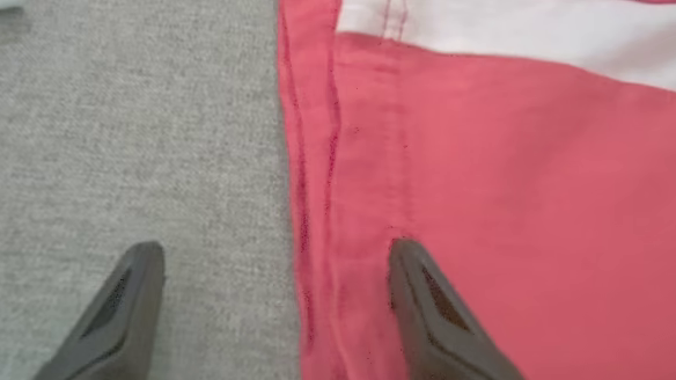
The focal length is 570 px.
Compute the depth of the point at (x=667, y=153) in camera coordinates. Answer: 5.7 inches
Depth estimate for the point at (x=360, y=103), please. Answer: 5.4 inches
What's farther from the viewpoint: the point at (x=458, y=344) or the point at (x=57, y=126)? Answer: The point at (x=57, y=126)
